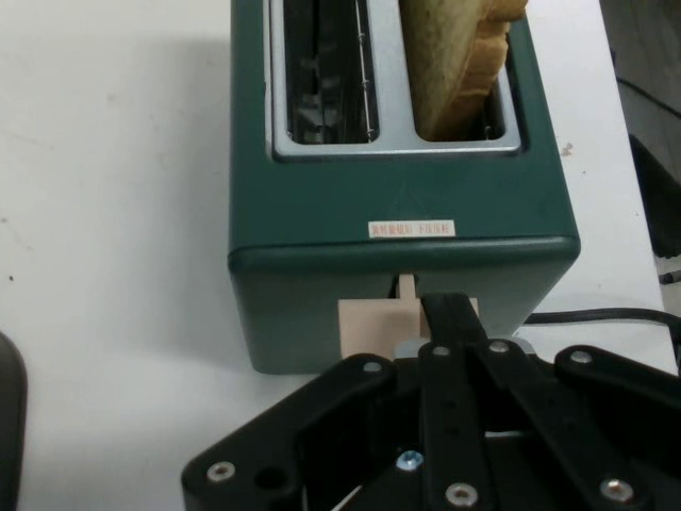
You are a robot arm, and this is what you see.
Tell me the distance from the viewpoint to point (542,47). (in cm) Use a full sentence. Relative to the camera, point (542,47) sits at a depth of 46.4 cm.
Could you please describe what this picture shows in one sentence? A black robotic gripper is at the front of a dark green two-slot toaster on a white table, with a slice of bread in the right-hand slot and the other slot empty.
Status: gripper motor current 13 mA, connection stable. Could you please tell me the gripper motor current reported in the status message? 13 mA
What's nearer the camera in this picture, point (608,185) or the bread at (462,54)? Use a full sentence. When point (608,185) and the bread at (462,54) are compared by distance to the camera, the closer is the bread at (462,54).
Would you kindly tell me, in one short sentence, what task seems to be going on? The gripper seems to be operating the toaster's lever to toast bread.
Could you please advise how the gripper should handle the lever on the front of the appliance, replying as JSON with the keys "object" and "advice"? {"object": "lever", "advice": "Press straight down on the lever with steady, gentle force, and avoid pushing the appliance across the table."}
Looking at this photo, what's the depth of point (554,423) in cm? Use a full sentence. The distance from the camera to point (554,423) is 11.1 cm.
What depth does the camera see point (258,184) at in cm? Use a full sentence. In this image, the depth of point (258,184) is roughly 22.4 cm.
